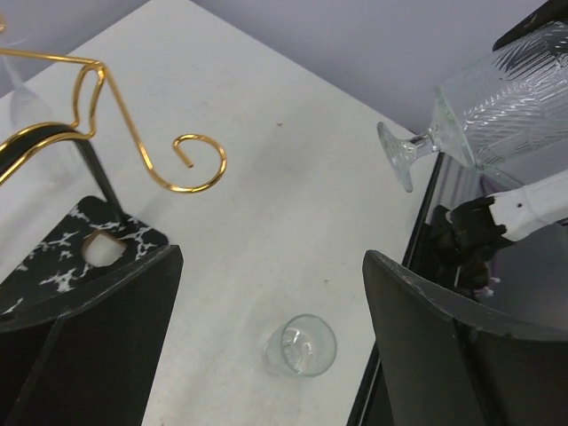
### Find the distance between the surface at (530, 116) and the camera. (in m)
0.193 meters

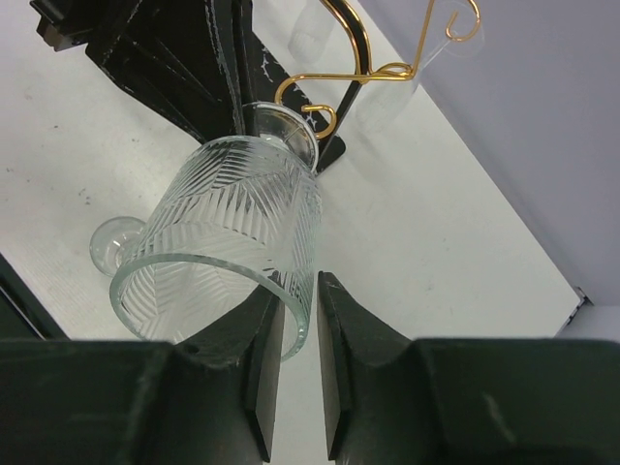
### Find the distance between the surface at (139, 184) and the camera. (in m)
0.527 meters

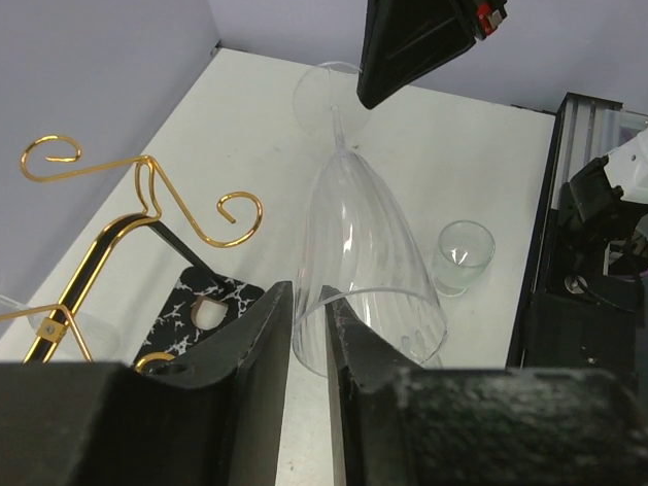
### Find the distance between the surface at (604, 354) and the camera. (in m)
0.523 meters

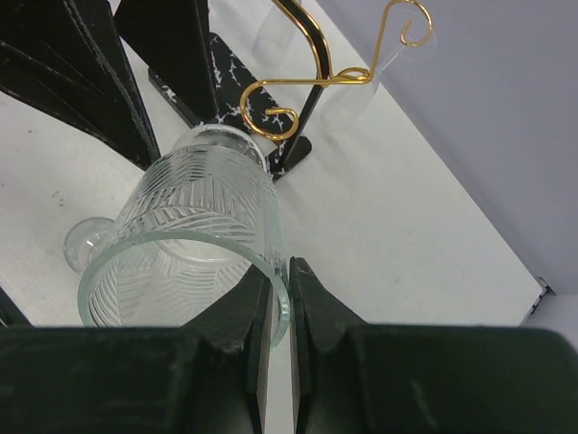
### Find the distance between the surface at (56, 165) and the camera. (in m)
0.520 meters

